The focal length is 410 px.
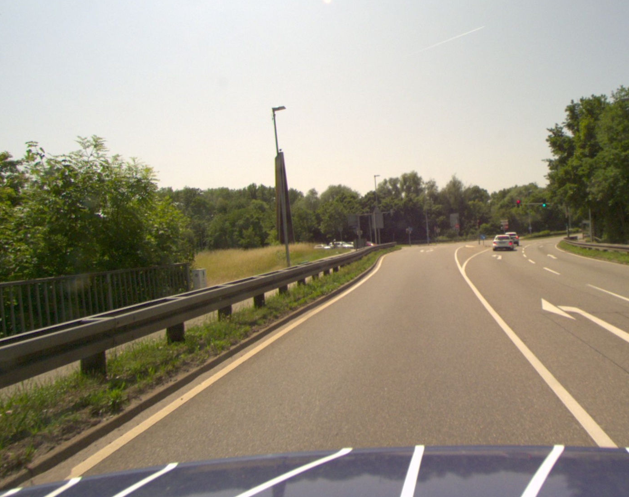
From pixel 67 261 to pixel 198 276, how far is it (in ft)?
10.5

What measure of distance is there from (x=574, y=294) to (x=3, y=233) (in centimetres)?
1236

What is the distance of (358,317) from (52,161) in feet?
22.8

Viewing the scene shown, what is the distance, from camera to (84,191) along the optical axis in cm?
916

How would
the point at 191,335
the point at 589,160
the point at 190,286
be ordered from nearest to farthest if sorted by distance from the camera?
the point at 191,335 → the point at 190,286 → the point at 589,160

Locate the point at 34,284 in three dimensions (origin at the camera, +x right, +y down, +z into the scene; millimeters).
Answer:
(-4560, 604, 8622)

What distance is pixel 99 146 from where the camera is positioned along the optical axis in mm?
10017

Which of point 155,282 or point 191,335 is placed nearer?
point 191,335

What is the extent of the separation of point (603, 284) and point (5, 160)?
1609 centimetres

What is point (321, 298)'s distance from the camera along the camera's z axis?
1038 cm

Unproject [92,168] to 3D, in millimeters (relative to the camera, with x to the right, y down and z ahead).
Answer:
(-4058, -1556, 9386)

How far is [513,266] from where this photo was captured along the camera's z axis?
19.2 meters

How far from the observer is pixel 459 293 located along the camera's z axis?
11.2 metres

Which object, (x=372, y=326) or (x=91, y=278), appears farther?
(x=91, y=278)

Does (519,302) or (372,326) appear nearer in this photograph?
(372,326)

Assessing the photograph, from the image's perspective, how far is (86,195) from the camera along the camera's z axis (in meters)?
8.91

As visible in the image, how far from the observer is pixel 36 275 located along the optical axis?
959cm

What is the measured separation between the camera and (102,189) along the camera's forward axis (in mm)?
9629

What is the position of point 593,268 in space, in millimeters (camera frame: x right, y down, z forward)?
(12089, 911, 15459)

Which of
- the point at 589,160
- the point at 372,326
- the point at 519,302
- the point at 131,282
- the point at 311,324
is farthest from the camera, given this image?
the point at 589,160

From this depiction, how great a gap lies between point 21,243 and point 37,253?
0.30m

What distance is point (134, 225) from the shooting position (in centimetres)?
1024

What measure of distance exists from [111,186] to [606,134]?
26.6 m
